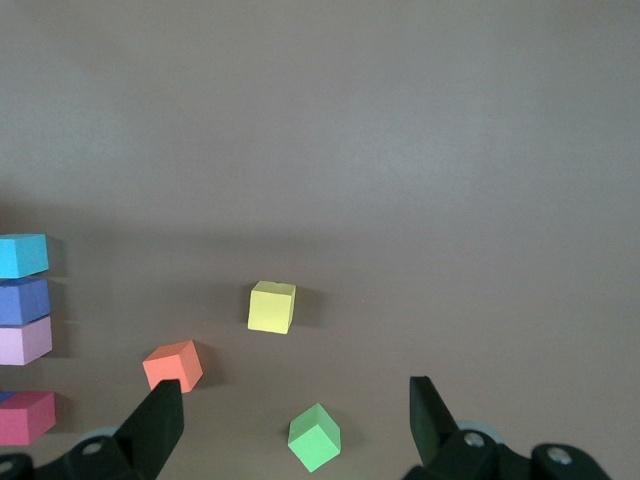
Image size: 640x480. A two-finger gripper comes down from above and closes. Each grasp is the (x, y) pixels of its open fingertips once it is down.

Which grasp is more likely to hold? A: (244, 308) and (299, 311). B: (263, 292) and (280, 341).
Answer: A

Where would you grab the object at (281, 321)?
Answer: [[247, 302], [298, 309]]

